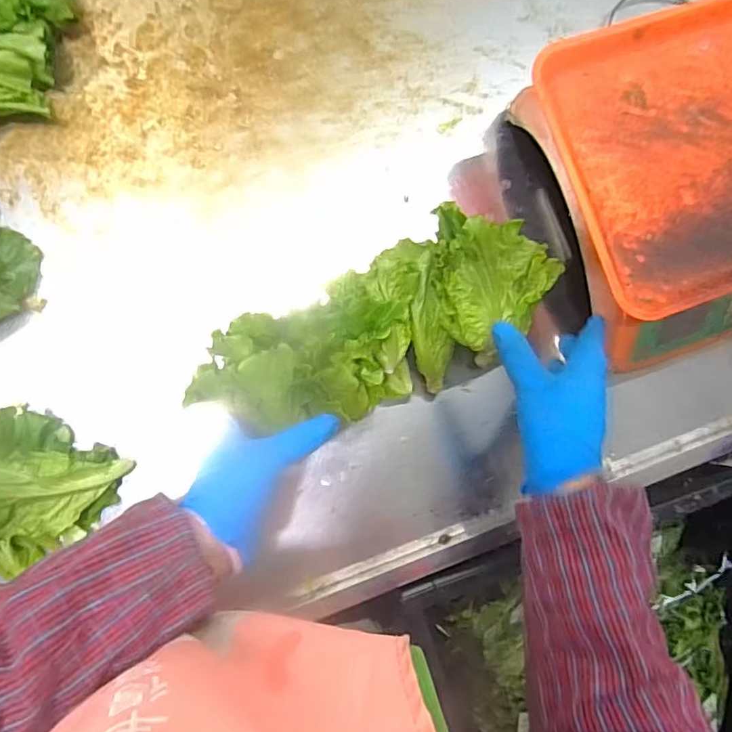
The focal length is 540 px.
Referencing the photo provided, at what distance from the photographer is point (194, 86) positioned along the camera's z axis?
0.524 m

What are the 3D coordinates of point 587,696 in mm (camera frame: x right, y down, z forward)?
(139, 208, 337)

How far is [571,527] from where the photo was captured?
0.361 meters

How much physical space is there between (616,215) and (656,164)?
5.7 centimetres

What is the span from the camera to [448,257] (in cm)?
45.1

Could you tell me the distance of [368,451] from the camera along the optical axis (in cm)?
67.3

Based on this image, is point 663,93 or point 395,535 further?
point 395,535

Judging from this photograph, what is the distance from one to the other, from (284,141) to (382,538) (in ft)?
1.527

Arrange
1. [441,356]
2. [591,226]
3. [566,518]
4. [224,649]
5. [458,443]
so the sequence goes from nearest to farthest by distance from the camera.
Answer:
[224,649], [566,518], [591,226], [441,356], [458,443]

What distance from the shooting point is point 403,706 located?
233 millimetres

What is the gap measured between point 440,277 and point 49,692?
1.234 feet

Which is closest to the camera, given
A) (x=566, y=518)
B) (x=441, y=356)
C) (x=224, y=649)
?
(x=224, y=649)

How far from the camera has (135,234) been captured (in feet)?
1.667

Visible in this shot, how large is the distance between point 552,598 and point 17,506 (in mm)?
419

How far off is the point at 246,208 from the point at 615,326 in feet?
1.183

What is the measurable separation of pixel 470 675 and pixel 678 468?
12.58 inches

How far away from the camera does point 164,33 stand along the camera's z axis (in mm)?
524

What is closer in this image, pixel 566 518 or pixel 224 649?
pixel 224 649

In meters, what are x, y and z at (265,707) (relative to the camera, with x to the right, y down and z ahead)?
(-0.045, 0.154, 0.238)

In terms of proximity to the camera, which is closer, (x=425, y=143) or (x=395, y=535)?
(x=425, y=143)

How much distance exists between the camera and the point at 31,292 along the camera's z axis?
1.618 ft

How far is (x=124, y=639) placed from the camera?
29.2 centimetres

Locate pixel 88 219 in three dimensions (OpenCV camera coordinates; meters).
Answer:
(-0.260, -0.137, 0.503)
